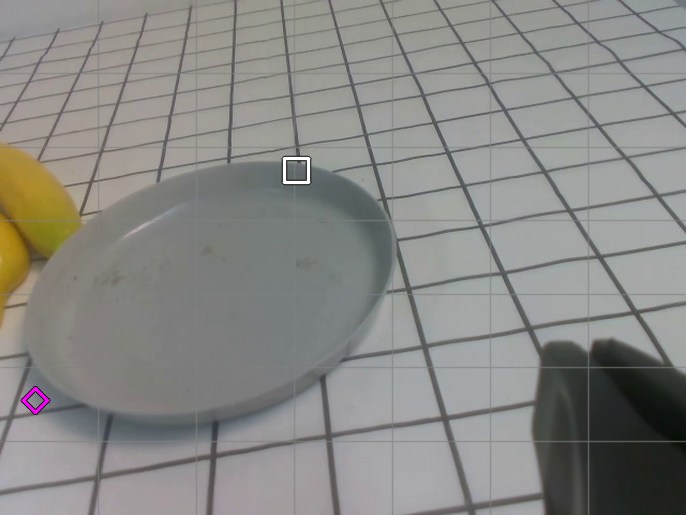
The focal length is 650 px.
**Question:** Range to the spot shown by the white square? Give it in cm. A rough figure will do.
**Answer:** 40 cm

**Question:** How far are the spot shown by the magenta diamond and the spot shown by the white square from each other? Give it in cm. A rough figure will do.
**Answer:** 19 cm

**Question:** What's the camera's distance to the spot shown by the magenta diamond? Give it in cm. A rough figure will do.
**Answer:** 31 cm

